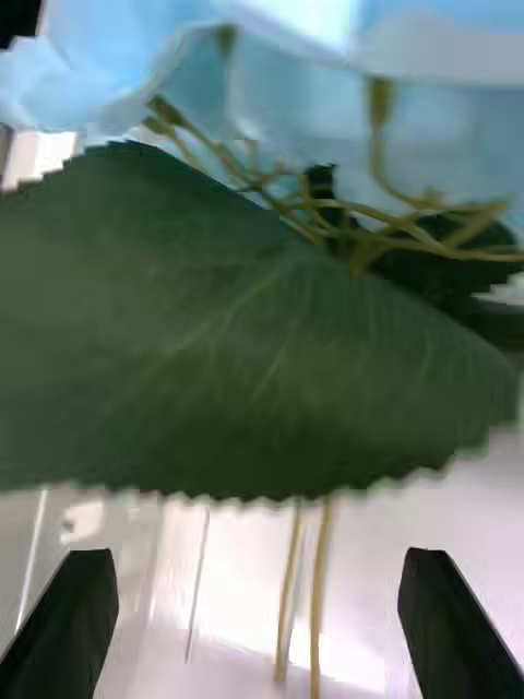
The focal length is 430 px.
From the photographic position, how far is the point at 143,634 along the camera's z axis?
0.222 meters

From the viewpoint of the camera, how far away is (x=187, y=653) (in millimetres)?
217

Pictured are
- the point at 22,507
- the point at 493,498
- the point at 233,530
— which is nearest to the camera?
the point at 22,507

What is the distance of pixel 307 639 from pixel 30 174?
0.241 meters

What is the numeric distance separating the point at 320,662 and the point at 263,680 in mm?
30

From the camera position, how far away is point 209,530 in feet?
0.732

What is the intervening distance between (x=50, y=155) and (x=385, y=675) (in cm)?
26.6

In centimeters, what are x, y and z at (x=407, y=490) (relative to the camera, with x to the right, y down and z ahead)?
(7.0, 6.7, 20.1)

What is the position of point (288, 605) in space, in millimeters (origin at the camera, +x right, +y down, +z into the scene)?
(14, 126, 208)

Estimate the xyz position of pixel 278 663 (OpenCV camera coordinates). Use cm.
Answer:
(0.9, 15.3, 20.6)

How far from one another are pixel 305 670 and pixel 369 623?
0.040m

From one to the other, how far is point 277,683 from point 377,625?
5.7 centimetres

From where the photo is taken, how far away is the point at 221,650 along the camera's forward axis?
214 mm

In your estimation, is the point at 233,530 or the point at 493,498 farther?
the point at 233,530

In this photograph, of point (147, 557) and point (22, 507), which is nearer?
point (22, 507)

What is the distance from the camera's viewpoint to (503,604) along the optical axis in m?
0.184

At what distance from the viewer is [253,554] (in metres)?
0.216

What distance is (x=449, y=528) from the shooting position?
194mm

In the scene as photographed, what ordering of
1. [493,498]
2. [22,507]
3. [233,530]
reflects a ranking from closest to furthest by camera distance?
[22,507] → [493,498] → [233,530]

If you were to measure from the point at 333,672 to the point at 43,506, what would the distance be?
0.506 ft

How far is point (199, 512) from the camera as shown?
22.5cm

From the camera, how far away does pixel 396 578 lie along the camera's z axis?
19.7 centimetres

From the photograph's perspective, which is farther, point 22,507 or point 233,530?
point 233,530
